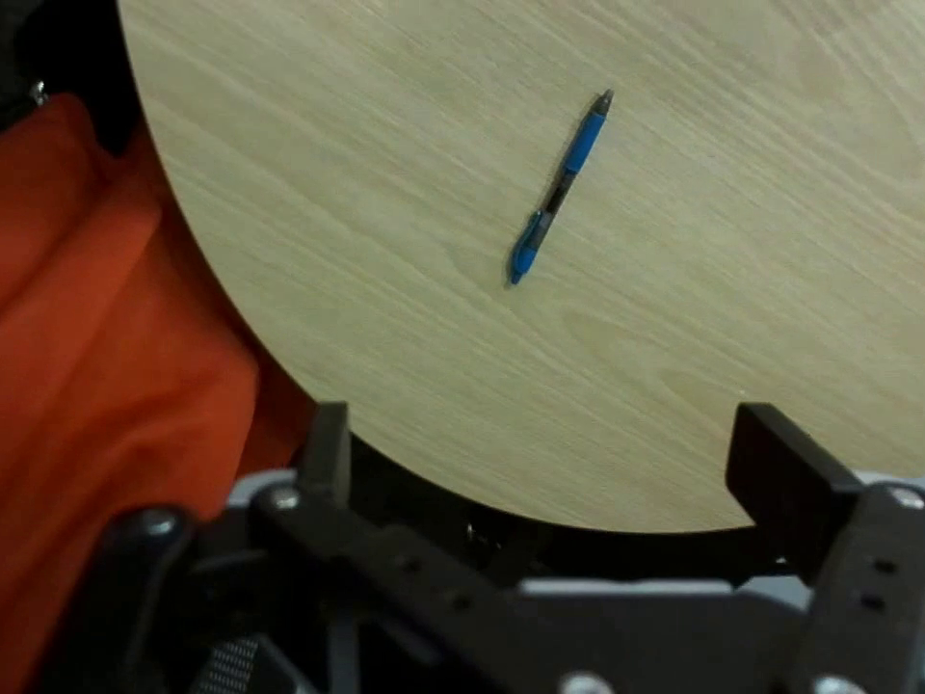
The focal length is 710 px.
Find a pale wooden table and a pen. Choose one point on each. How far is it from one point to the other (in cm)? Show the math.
Pale wooden table: pixel (794, 290), depth ≈ 56.6 cm
Pen: pixel (558, 194), depth ≈ 47.8 cm
Gap in the image plane ≈ 21.6 cm
Depth gap = 56.6 − 47.8 = 8.8 cm
Distance = √(gap in the image plane² + depth gap²) = √(21.6² + 8.8²) = 23.3 cm
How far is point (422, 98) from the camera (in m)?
0.44
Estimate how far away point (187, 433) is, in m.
0.45
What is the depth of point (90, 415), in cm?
41.3
